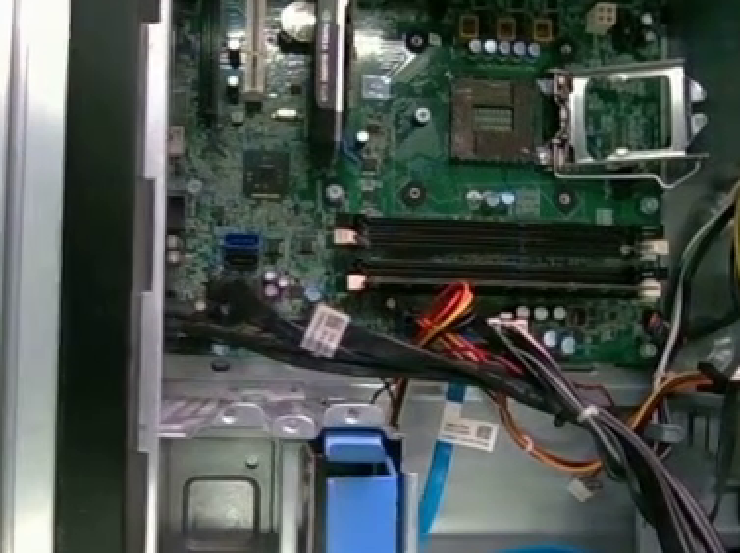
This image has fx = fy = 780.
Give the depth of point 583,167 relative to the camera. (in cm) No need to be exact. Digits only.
39

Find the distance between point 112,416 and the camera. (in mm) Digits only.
204

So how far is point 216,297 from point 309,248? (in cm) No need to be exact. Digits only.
6

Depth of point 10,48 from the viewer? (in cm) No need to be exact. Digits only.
38

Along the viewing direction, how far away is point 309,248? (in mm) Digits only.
370

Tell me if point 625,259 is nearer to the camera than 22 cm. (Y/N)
N

